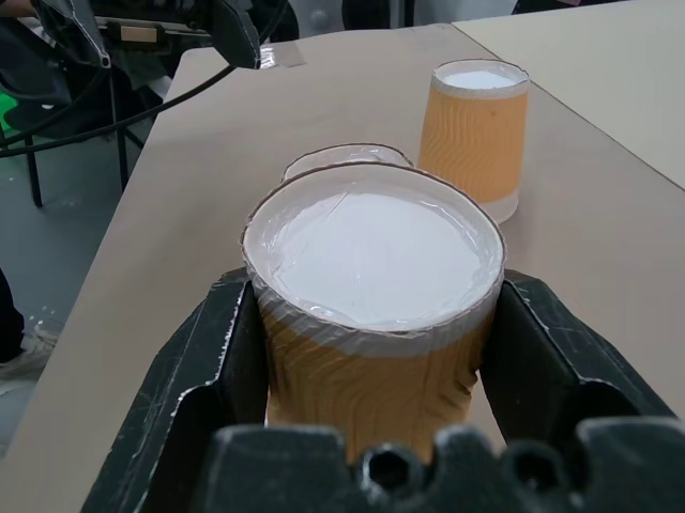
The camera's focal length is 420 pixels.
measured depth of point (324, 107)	18 inches
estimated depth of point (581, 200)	12 inches
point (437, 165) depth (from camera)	10 inches
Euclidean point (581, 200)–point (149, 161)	14 inches
